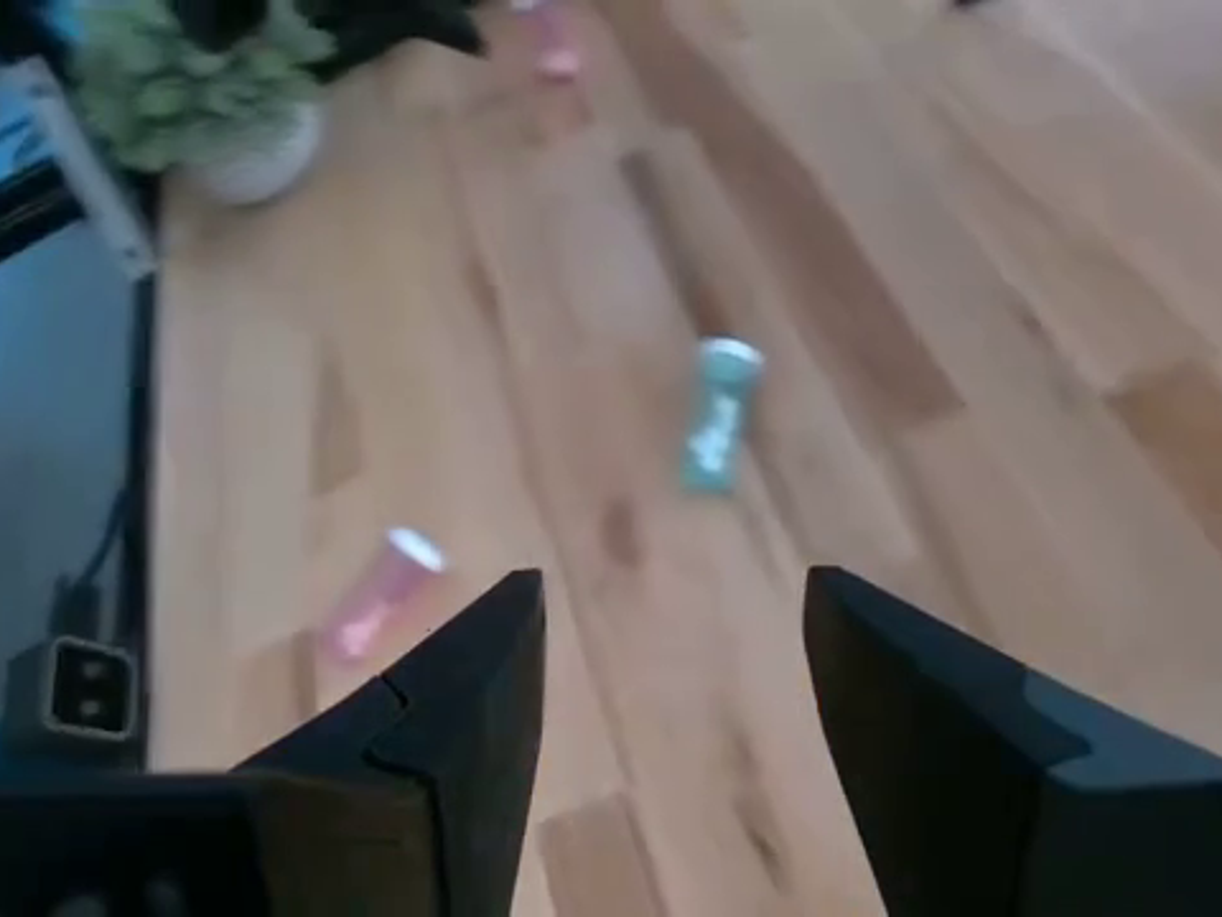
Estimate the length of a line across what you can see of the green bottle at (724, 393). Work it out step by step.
Physical span ~ 6.6 cm
Endpoints: (710, 491), (733, 340)
Span in pixels = sqrt((733 - 710)**2 + (491 - 340)**2) = 153 px
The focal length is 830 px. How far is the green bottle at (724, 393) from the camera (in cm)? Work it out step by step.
Depth = focal length * physical span / span in pixels = 830 * 6.6 / 153 = 35.8 cm
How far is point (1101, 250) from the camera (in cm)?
34.7
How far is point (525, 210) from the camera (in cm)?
47.5
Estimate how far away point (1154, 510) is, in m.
0.295
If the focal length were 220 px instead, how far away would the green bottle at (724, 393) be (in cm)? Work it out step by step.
Depth = focal length * physical span / span in pixels = 220 * 6.6 / 153 = 9.5 cm
